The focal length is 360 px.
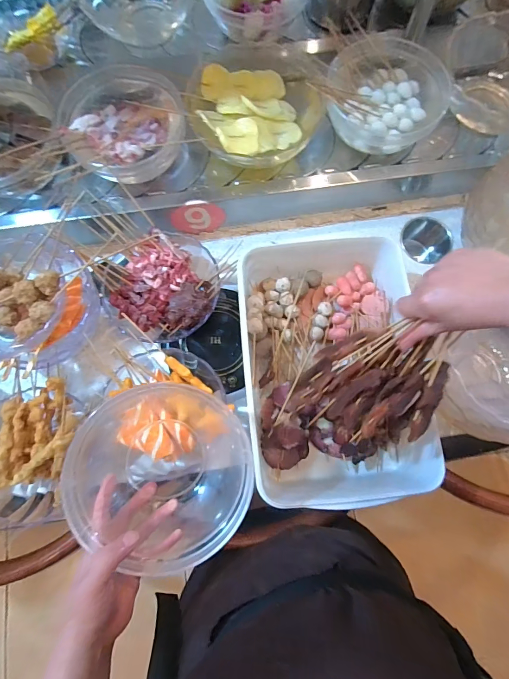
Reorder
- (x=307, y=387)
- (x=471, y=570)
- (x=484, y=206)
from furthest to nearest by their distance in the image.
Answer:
(x=471, y=570) > (x=484, y=206) > (x=307, y=387)

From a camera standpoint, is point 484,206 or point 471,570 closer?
point 484,206

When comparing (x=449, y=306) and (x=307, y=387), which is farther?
(x=307, y=387)

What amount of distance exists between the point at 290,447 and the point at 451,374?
25.2 centimetres

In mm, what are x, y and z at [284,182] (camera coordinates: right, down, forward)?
(54, -285, 645)

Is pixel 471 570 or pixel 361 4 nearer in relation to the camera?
pixel 361 4

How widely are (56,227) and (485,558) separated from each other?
1.512 metres

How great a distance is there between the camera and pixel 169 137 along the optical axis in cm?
58.7

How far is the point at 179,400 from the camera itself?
20.57 inches

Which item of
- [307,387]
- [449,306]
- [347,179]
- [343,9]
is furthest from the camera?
[343,9]

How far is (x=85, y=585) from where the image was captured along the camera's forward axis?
0.359 meters

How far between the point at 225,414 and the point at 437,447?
0.299 m

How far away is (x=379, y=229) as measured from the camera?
2.213ft

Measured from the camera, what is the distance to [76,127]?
1.830 feet

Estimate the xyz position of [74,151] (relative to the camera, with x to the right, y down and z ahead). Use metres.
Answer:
(-0.276, -0.287, 0.545)

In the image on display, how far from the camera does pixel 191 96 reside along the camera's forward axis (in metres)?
0.572

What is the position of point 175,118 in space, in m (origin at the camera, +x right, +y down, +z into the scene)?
(-0.131, -0.366, 0.590)

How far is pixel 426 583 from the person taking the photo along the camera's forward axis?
1.104 meters

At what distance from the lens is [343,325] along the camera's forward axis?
0.602 meters

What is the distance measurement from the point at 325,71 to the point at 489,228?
365 millimetres

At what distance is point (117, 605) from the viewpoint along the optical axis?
0.381 metres

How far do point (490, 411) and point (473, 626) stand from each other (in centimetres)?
108.9

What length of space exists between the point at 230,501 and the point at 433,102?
2.321 feet
